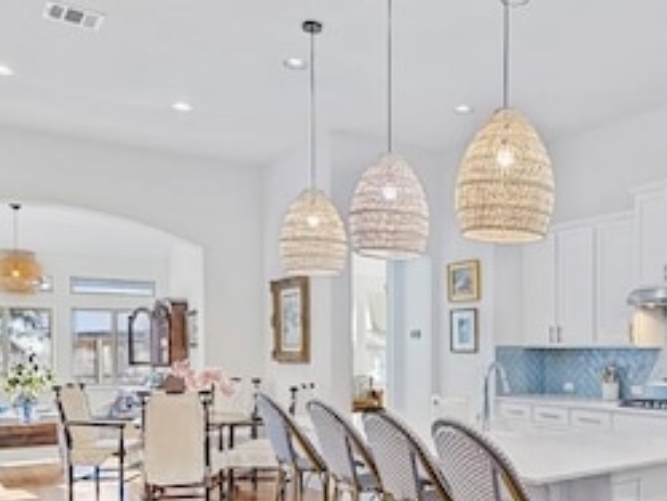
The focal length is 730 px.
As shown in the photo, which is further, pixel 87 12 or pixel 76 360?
pixel 76 360

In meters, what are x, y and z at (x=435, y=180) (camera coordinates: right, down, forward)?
(1.00, -0.64, 6.96)

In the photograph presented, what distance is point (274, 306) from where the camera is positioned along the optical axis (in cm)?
765

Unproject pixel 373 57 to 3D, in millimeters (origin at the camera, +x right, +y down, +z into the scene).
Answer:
(302, -1210, 4873)

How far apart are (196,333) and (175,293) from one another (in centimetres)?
226

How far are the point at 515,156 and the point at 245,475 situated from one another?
16.7ft

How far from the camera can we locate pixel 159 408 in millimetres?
5757

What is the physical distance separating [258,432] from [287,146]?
2.73m

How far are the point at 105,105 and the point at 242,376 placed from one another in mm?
2908

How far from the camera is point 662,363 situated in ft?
16.5

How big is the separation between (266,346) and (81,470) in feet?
8.33

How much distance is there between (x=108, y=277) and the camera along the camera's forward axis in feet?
36.8

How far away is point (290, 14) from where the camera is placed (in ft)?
14.3

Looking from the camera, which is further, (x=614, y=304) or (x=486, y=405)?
(x=614, y=304)

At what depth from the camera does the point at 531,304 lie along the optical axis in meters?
6.01

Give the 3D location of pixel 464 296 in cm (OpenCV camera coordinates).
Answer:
(120, 42, 646)

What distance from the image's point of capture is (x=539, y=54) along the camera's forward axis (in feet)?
15.0

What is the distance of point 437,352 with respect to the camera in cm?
678

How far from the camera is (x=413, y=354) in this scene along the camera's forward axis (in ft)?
23.5

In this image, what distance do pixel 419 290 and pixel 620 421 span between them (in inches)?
111

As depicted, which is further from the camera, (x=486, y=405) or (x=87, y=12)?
(x=87, y=12)

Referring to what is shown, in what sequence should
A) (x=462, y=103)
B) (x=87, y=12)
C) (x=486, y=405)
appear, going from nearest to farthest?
(x=486, y=405) < (x=87, y=12) < (x=462, y=103)

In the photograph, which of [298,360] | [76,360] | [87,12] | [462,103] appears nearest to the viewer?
[87,12]
